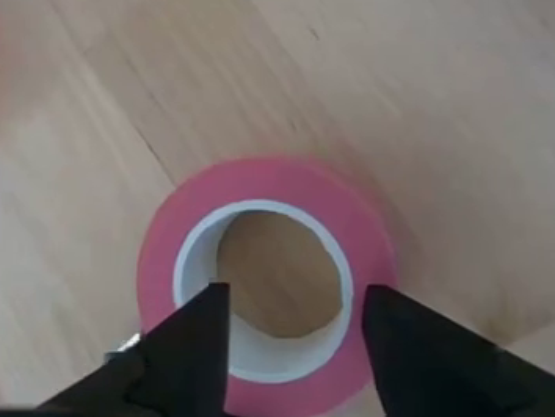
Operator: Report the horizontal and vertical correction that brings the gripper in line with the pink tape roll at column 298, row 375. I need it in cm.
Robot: 0.1 to the left and 1.4 down
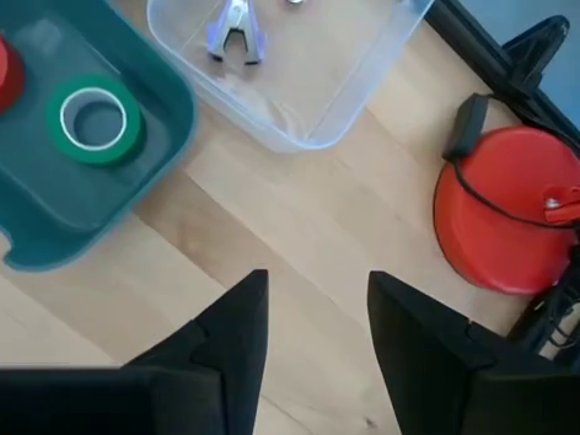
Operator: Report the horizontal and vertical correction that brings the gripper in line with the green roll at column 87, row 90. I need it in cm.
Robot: 14.6 to the left and 4.4 up
